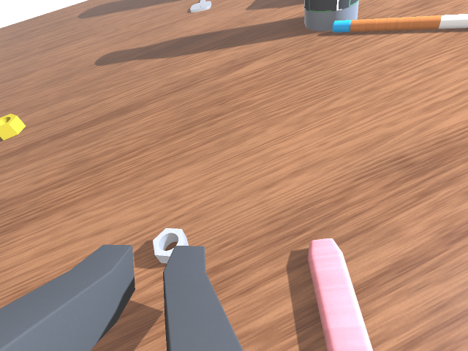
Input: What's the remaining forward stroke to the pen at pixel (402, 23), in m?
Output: Roughly 0.150m ahead of the tips.
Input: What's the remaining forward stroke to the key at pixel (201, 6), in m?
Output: Roughly 0.322m ahead of the tips.
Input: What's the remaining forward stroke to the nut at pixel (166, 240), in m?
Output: Roughly 0.029m ahead of the tips.
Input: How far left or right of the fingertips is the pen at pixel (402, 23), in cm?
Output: Roughly 15.2cm to the right.
